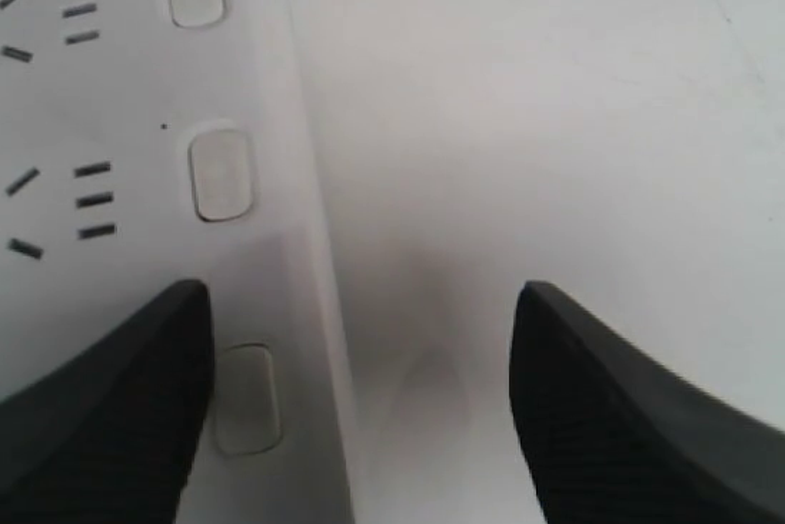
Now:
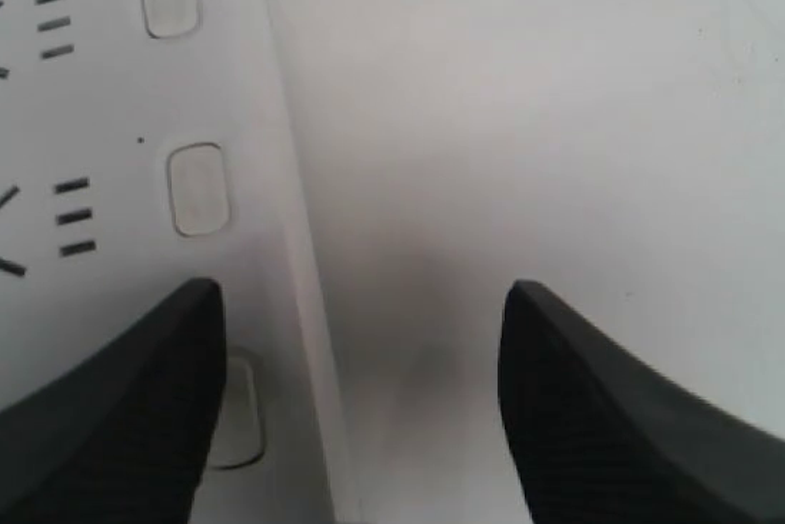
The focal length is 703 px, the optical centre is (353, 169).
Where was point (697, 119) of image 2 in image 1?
[766, 332]
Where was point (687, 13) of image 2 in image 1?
[754, 216]
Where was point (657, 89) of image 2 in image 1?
[724, 296]
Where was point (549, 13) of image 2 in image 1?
[611, 206]
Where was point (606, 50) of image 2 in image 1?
[672, 251]
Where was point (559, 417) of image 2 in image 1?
on the gripper
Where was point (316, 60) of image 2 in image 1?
[366, 242]
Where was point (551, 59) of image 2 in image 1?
[613, 256]
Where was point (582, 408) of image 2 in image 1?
on the gripper
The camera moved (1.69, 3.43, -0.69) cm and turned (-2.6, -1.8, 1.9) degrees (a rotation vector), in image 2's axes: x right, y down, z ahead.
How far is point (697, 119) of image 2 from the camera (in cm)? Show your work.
Same point in image 1: (766, 332)
Lens distortion: small
Without the rotation = (766, 332) rotated by (2.6, 1.8, -1.9) degrees = (797, 287)
Shift in y = 287 - 119 = 168 px
Pixels from centre = 287 - 169 = 118 px
Depth = (focal length * move down - pixels from centre * move ahead) / shift = (703 * 3.43 - 118 * (-0.69)) / 168 = (2411.29 - (-81.42)) / 168 = 2492.71 / 168 = 14.8 cm
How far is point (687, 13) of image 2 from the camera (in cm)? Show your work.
Same point in image 1: (754, 216)
Lens distortion: small
Without the rotation = (754, 216) rotated by (2.6, 1.8, -1.9) degrees = (784, 171)
Shift in y = 171 - 13 = 158 px
Pixels from centre = 171 - 169 = 2 px
Depth = (focal length * move down - pixels from centre * move ahead) / shift = (703 * 3.43 - 2 * (-0.69)) / 158 = (2411.29 - (-1.38)) / 158 = 2412.67 / 158 = 15.3 cm
